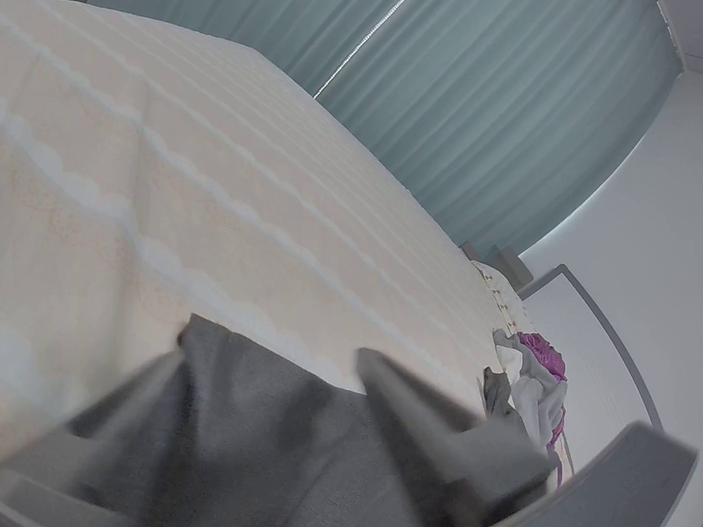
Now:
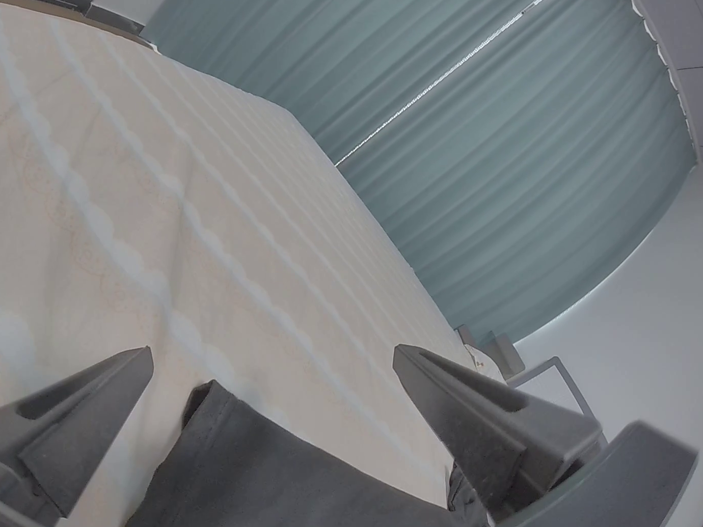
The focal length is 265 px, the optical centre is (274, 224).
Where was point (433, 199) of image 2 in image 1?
[420, 117]
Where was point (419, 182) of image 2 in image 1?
[404, 101]
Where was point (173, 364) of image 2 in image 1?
[150, 296]
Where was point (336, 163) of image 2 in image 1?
[315, 94]
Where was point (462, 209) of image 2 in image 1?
[451, 124]
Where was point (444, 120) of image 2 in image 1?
[421, 35]
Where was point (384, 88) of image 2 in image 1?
[353, 9]
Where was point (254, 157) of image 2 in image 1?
[223, 86]
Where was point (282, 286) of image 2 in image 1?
[272, 204]
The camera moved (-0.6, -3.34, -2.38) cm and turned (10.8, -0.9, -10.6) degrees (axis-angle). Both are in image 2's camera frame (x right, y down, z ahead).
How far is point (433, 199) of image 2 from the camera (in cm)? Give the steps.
Same point in image 1: (420, 117)
Lens distortion: too large to triangulate
Estimated depth ≈ 127.3 cm
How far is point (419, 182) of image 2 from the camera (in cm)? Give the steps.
Same point in image 1: (404, 101)
Lens distortion: too large to triangulate
Estimated depth ≈ 127.4 cm
